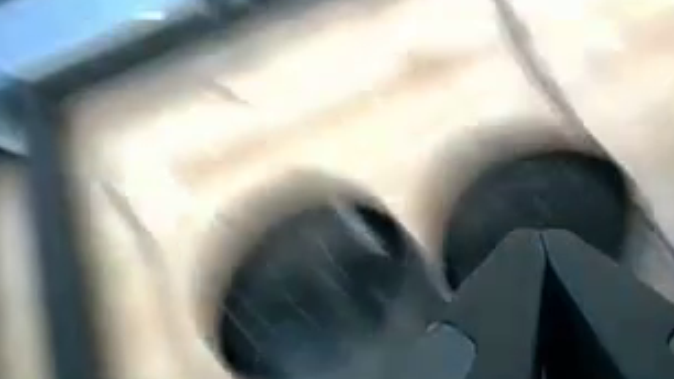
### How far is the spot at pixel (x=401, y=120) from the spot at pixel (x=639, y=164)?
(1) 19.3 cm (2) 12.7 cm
(2)

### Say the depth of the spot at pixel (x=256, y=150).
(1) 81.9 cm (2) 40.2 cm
(2)

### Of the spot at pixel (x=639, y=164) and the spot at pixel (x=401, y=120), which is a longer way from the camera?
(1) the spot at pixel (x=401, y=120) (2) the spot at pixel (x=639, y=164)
(1)

